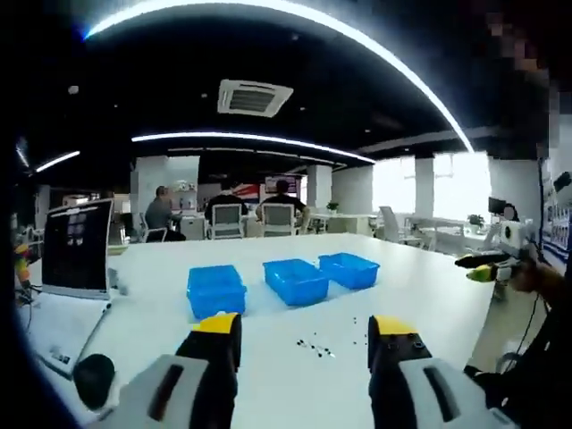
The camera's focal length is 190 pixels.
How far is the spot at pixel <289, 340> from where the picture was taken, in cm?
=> ~26.9 centimetres
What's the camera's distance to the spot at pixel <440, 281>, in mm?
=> ~477 millimetres
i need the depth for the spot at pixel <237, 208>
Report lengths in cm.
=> ~263.4 centimetres
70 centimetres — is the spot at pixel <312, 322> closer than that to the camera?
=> Yes
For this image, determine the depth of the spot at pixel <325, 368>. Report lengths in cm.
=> ~20.7 centimetres
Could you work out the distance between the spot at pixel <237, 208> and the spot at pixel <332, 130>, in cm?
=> ~252.2 centimetres
